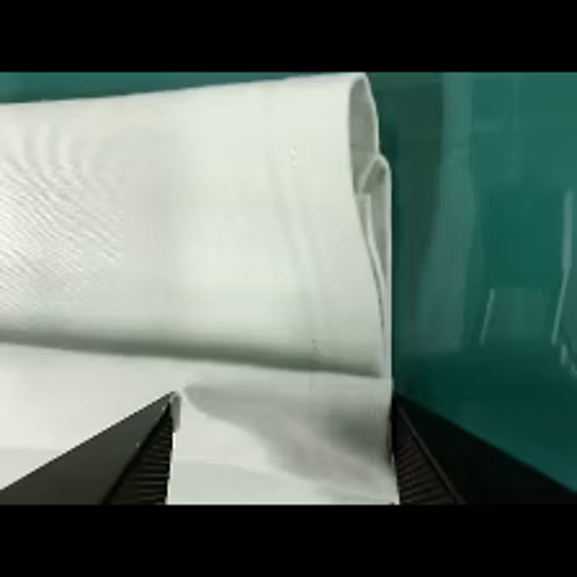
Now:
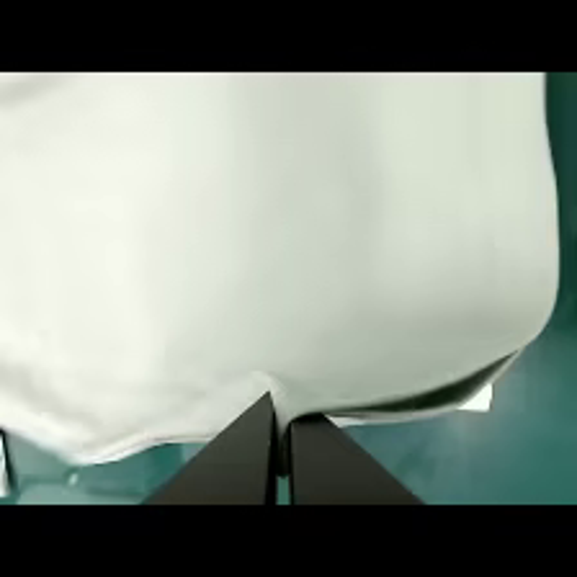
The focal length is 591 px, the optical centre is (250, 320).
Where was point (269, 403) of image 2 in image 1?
on the gripper
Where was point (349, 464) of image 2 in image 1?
on the gripper
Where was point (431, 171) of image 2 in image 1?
out of view
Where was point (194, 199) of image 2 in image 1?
out of view
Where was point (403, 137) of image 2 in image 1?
out of view
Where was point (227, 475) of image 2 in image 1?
on the gripper
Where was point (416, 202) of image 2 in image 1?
out of view
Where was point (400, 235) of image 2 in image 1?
out of view
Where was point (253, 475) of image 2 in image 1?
on the gripper
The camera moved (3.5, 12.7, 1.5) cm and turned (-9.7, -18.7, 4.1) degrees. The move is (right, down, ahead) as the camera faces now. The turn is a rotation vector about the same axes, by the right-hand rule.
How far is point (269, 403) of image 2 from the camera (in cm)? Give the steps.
In image 1: it moves with the camera, so can't triangulate
Depth by eye ≈ 15.6 cm
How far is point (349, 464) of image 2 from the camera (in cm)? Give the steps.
In image 1: it moves with the camera, so can't triangulate
Depth by eye ≈ 11.7 cm
